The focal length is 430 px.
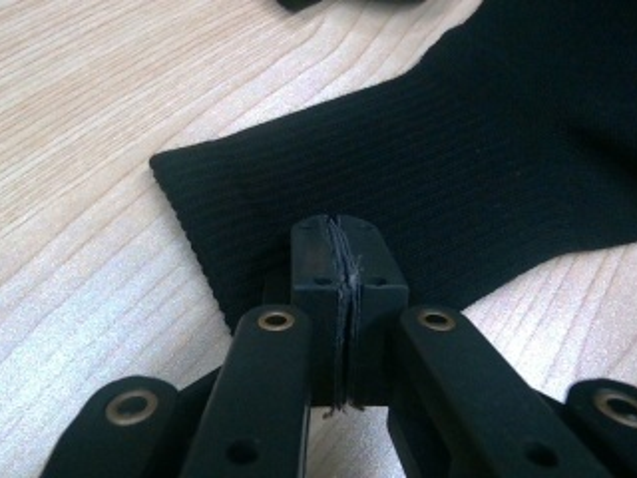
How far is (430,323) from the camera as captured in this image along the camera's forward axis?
7.3cm

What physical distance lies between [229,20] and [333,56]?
0.129 feet

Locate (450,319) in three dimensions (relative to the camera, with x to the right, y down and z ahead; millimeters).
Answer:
(22, 13, 73)

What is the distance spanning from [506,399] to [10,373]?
103 millimetres

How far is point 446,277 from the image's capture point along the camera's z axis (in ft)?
0.38

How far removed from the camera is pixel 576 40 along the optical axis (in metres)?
0.16

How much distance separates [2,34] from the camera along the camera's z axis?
0.14 metres

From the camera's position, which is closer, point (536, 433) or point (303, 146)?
point (536, 433)

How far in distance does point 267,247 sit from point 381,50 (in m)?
0.09

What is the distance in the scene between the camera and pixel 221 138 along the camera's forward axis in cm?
12.5

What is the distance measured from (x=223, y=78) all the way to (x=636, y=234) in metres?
0.13

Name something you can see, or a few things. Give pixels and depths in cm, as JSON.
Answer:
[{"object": "flat sock", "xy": [484, 170], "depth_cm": 13.2}]

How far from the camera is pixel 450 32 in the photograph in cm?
15.9

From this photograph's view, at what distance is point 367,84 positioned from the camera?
14.6 centimetres

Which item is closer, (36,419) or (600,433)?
(600,433)

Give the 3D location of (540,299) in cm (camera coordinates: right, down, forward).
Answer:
(6.0, 1.6, 12.0)

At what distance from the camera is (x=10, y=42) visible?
0.445 feet

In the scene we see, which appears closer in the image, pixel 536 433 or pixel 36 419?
pixel 536 433
